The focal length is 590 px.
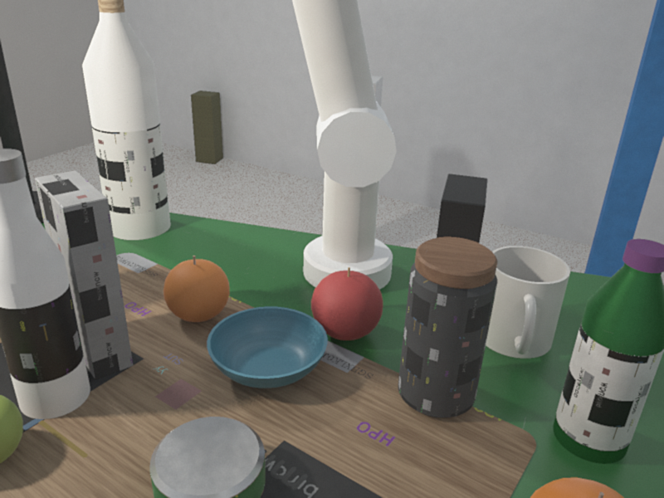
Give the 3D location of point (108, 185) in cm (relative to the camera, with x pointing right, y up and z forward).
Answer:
(-30.3, 8.6, 79.9)

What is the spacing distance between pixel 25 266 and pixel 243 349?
0.228 metres

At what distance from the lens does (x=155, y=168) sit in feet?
2.645

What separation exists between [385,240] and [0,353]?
2.357 metres

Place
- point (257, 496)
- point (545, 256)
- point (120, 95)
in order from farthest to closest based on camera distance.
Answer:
point (120, 95)
point (545, 256)
point (257, 496)

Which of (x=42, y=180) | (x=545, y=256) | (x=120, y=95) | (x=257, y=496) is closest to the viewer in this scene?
(x=257, y=496)

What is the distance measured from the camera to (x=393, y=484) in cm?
46.8

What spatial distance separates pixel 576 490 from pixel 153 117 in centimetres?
65.2

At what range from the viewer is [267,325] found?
0.625 meters

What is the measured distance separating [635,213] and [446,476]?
1708mm

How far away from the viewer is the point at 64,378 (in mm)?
510

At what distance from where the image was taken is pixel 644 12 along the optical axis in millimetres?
2421

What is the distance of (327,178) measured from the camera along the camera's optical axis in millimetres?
687

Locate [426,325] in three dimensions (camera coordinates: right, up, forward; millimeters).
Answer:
(79, -64, 493)

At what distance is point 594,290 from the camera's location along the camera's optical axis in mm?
750

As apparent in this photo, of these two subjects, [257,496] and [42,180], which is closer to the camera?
[257,496]

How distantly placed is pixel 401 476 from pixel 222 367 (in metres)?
0.183

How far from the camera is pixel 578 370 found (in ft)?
1.577

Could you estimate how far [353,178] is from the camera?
0.654 meters

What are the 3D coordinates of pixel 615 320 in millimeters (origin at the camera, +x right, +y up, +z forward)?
(212, -54, 442)

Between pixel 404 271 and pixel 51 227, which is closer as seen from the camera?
pixel 51 227

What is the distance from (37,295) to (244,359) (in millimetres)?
207

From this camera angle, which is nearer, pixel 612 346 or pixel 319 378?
pixel 612 346
